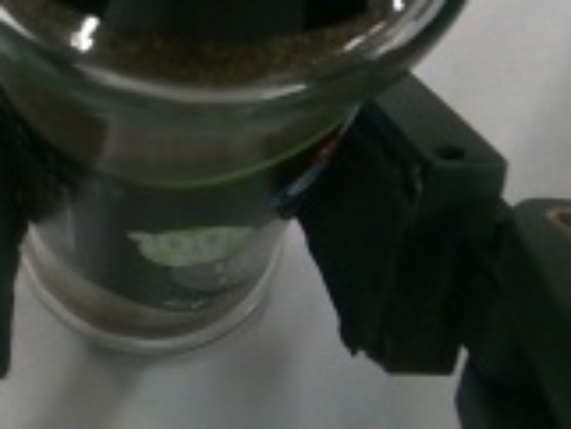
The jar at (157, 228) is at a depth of 6.4 centimetres.
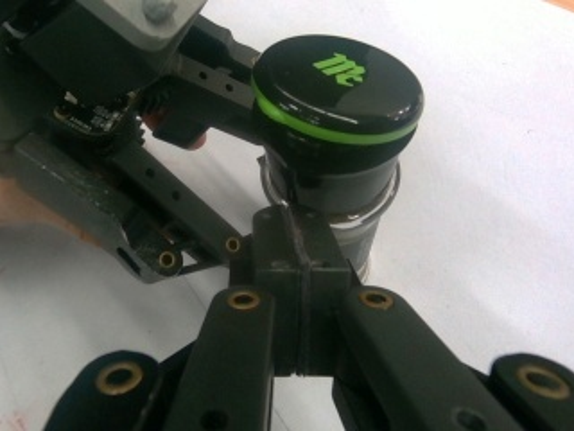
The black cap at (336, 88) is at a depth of 8.7 centimetres.
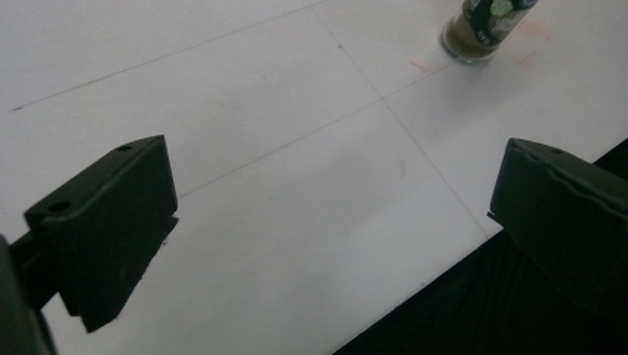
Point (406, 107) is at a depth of 21.3 centimetres.
